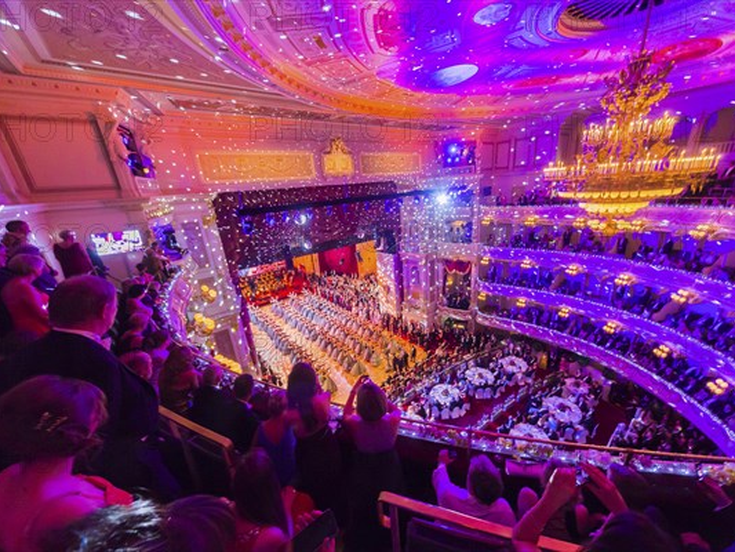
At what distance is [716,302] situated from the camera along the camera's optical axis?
917 cm

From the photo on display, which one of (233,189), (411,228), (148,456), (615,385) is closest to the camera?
(148,456)

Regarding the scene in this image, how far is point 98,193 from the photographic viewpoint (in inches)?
246

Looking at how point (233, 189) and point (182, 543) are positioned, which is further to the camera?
point (233, 189)

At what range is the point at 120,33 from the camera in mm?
4273

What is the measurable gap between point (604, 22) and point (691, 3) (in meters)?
1.14

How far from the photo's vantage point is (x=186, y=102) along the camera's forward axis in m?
7.90

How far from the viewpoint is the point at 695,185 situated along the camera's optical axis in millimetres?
9587

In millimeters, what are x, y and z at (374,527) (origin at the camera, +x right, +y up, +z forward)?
(61, -1907, 2352)

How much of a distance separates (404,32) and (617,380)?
1479 cm

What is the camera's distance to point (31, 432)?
115cm

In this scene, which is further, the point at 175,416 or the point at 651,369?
the point at 651,369

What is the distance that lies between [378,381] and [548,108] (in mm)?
12522

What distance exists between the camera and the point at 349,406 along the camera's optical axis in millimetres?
2952

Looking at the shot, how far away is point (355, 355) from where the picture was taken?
14.8 m

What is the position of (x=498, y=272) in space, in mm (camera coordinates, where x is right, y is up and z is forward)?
(7580, 197, 17410)

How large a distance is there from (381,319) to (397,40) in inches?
549

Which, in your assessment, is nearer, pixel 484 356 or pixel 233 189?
pixel 233 189

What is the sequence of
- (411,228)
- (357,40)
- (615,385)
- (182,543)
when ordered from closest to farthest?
(182,543), (357,40), (615,385), (411,228)

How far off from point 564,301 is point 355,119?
1220 centimetres

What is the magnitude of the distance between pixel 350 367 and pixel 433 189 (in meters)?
9.24

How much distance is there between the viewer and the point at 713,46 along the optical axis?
20.1ft

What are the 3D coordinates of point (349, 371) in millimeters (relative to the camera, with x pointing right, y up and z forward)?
(-741, -4252, 13834)
